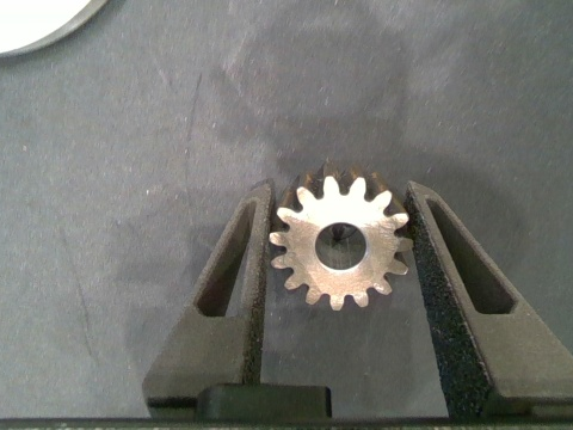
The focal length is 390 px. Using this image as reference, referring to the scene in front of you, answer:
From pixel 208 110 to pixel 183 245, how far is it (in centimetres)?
5.0

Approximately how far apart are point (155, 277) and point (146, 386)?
9.0 centimetres

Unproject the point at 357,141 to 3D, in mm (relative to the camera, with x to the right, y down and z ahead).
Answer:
(23, -24, 126)

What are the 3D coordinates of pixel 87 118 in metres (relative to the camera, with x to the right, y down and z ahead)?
(-0.067, -0.033, 0.134)

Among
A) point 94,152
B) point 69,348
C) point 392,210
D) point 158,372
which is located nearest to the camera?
point 158,372

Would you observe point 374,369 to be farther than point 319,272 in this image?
Yes

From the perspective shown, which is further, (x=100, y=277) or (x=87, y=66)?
(x=100, y=277)

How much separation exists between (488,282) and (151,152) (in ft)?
0.364

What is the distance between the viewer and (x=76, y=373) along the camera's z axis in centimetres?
17.0

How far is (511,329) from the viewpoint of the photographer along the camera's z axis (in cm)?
7.0

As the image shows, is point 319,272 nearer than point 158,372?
No

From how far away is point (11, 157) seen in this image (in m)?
0.141

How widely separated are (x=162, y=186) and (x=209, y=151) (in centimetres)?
2.2

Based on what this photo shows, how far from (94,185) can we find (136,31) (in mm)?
55

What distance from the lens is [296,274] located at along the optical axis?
11.7 centimetres

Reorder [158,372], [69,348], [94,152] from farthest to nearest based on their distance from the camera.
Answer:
[69,348], [94,152], [158,372]

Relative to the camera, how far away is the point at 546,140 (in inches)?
4.74

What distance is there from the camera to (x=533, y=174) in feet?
0.407

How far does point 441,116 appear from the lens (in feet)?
0.398

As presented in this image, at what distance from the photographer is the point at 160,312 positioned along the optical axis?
15.6 cm

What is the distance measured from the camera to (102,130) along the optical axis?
5.30 inches

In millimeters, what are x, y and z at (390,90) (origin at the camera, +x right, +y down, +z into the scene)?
(33, -39, 121)

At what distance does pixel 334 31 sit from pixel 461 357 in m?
0.096
